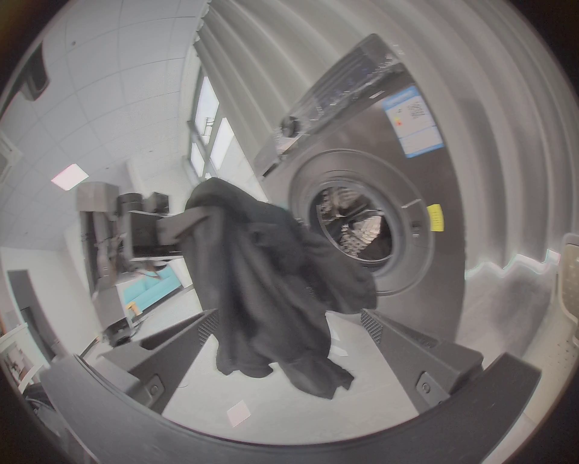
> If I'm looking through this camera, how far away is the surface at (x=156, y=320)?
2176 mm
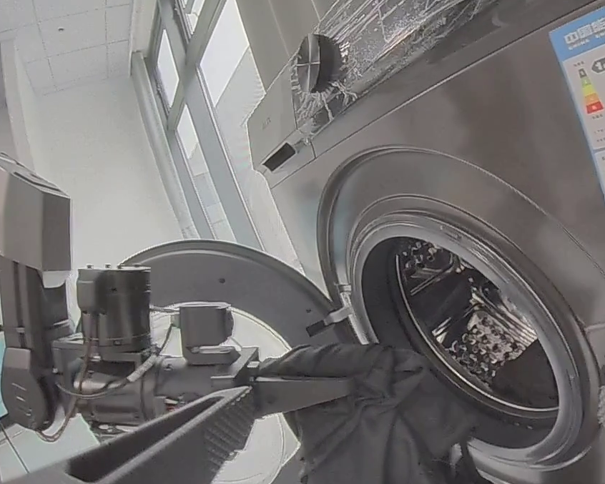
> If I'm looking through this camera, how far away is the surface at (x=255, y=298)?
537 mm
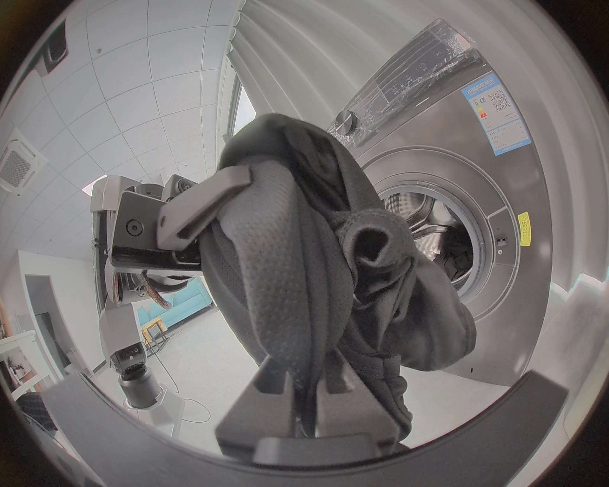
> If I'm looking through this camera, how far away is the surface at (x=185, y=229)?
77 mm
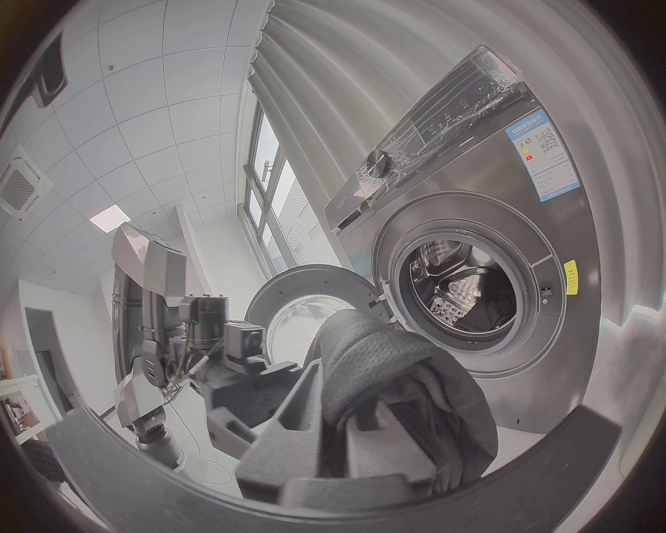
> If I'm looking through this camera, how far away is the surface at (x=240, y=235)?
3867 mm
